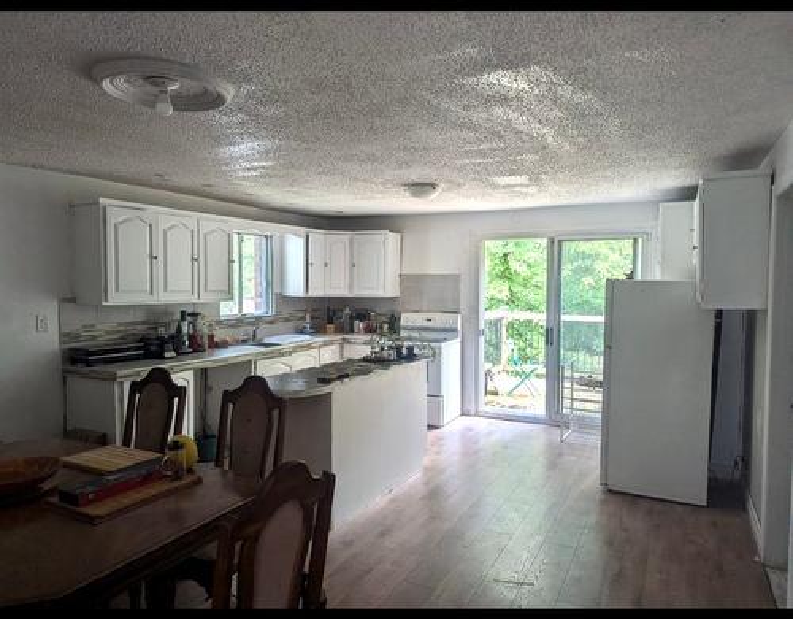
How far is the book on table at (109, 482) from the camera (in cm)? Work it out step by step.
Edge pixels: (57, 498), (163, 464)
Physical size ≈ 39.5 cm
Size in the image = √((163 - 57)² + (498 - 464)²) = 111 px
Focal length ≈ 550 px
Distance from the camera = focal length × physical size / size in the image = 550 × 39.5 / 111 = 195.7 cm
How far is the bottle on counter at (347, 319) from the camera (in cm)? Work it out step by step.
Edge pixels: (347, 305), (347, 334)
Physical size ≈ 34.1 cm
Size in the image = 334 - 305 = 29 px
Distance from the camera = focal length × physical size / size in the image = 550 × 34.1 / 29 = 646.7 cm
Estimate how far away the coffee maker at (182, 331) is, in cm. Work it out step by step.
Edge pixels: (181, 309), (184, 353)
Physical size ≈ 36.1 cm
Size in the image = √((184 - 181)² + (353 - 309)²) = 44 px
Distance from the camera = focal length × physical size / size in the image = 550 × 36.1 / 44 = 451.2 cm
